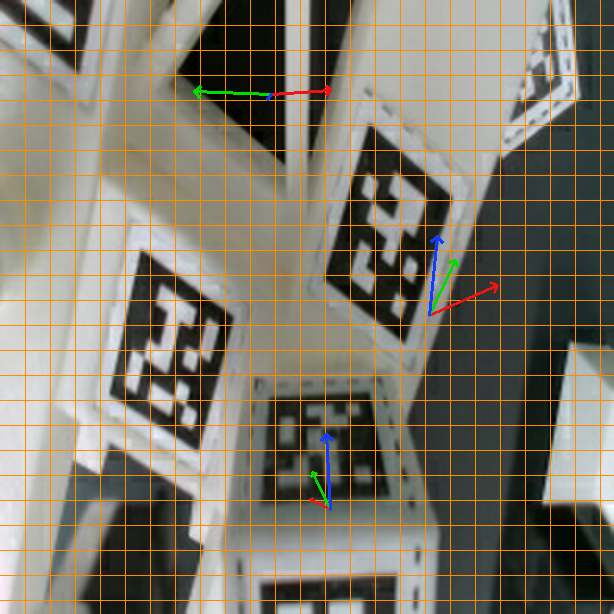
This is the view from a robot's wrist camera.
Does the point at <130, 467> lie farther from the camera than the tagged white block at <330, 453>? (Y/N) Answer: Y
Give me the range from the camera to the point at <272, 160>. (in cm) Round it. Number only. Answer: 10
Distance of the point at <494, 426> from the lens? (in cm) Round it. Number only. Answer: 21
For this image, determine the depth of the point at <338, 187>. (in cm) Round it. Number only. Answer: 8
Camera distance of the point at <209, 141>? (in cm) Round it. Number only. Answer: 9
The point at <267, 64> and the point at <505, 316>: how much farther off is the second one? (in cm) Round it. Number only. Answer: 3
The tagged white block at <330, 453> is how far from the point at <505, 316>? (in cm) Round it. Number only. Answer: 16
